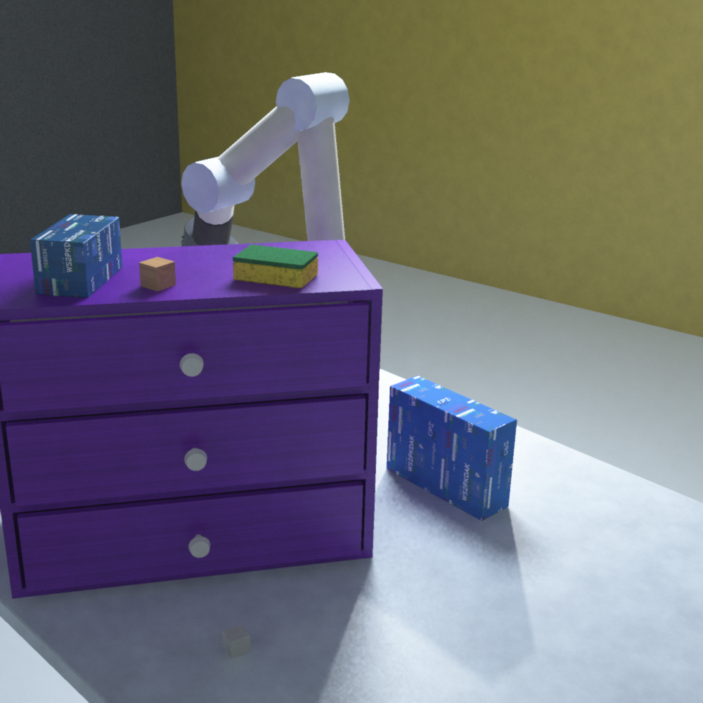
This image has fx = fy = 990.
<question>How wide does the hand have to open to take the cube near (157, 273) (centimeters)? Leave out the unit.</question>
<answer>4</answer>
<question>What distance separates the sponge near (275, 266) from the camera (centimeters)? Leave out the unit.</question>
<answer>121</answer>
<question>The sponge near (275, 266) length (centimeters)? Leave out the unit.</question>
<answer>10</answer>
